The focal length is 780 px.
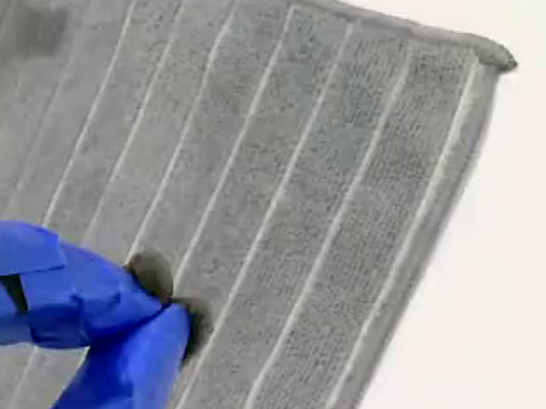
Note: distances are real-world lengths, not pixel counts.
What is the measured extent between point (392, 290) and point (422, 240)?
1.7 centimetres

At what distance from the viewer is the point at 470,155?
0.221m

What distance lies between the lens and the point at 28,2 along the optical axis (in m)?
0.323

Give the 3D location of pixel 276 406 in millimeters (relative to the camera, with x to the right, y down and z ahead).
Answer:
(1, 61, 236)

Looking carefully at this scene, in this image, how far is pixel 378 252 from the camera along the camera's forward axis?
0.745ft

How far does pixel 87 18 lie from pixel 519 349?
199 mm

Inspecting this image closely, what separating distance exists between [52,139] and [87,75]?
0.092ft

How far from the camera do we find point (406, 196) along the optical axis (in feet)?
0.742

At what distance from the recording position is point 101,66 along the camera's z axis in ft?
0.960

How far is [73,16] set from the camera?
30.7 cm

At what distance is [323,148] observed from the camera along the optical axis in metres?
0.240

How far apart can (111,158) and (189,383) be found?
8.6cm

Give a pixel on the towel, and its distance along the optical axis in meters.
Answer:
(247, 163), 0.252 meters

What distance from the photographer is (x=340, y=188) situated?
0.771ft

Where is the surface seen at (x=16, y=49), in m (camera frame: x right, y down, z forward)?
(-0.106, -0.064, 0.321)
